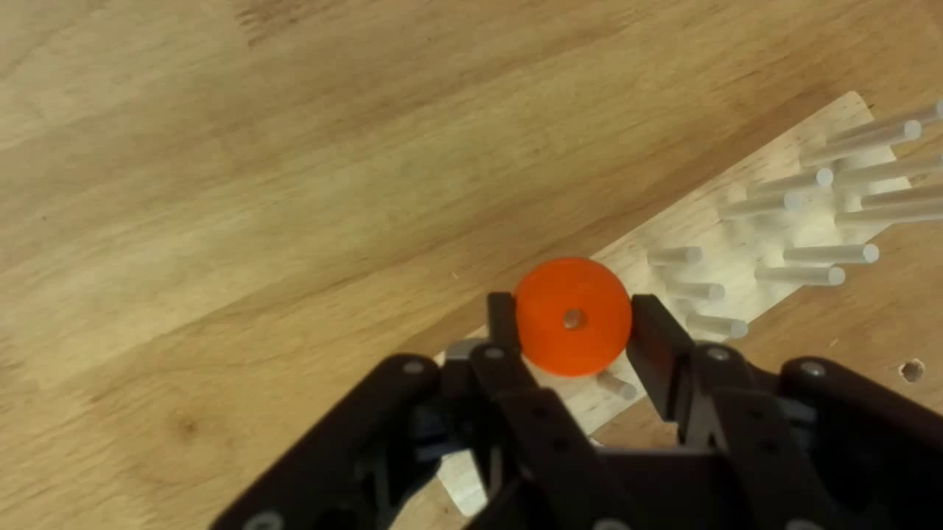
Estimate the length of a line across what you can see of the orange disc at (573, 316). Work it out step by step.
Actual size ~ 3.6 cm
Edges: (571, 257), (576, 376)
Size in pixels = sqrt((576 - 571)**2 + (376 - 257)**2) = 119 px
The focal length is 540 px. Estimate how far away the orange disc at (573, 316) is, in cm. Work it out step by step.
Distance from the camera = focal length * actual size / size in pixels = 540 * 3.6 / 119 = 16.3 cm
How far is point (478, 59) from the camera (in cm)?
20.1
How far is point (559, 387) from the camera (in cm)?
19.2
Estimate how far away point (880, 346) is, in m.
0.23
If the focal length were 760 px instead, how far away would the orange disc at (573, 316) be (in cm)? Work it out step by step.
Distance from the camera = focal length * actual size / size in pixels = 760 * 3.6 / 119 = 23.0 cm
